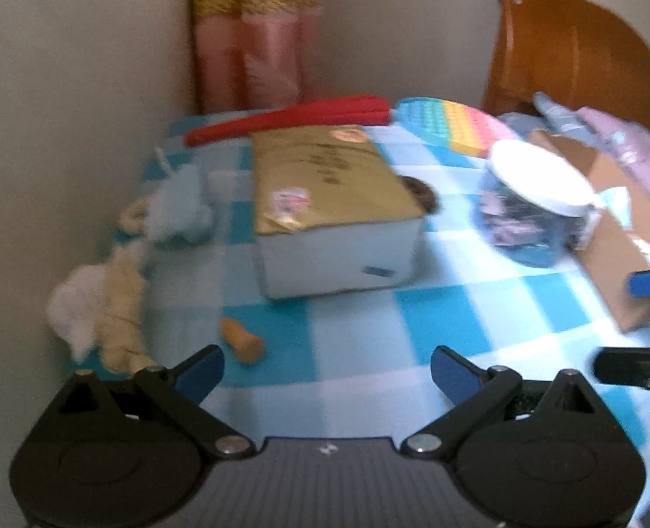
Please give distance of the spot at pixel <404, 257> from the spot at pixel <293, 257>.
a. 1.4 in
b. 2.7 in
b
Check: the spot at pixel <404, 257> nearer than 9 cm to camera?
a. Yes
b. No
b
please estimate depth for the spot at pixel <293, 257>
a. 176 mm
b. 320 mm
a
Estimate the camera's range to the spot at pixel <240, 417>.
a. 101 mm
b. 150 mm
b
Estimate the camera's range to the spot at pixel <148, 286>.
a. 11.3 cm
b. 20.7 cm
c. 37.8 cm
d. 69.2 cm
b
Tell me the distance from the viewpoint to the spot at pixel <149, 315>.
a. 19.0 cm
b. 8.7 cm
a
